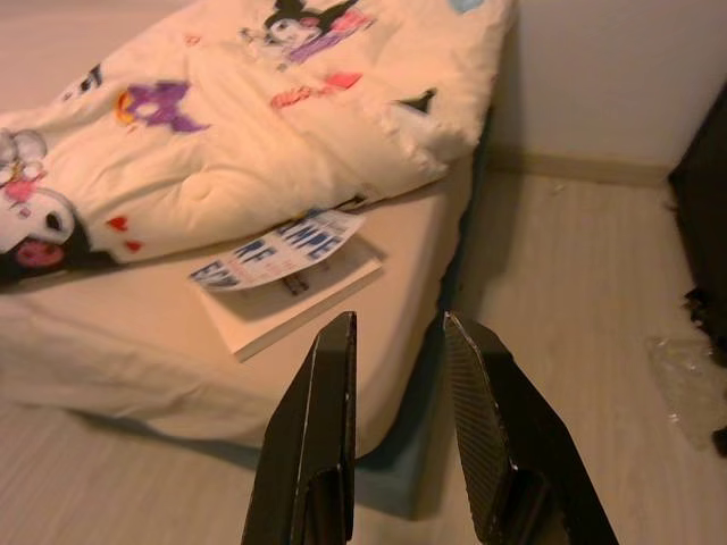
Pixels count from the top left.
The real-world distance between the book at column 283, row 266 and the point at column 679, row 312 is approximately 84.4 cm.
The z-distance from the camera to the point at column 420, row 86 is 69.2 cm.
Measured from the camera, the book at column 283, row 266 is 51.5 cm away.
The point at column 59, row 463 appears at a camera distance of 87.5 cm.
Between the point at column 417, row 125 and the point at column 433, row 521, the distance is 61.0 cm.
The distance between the lens and the point at column 433, row 521 is 75.1 cm.
The camera sees the point at column 51, row 321 at a depth of 56.0 cm.
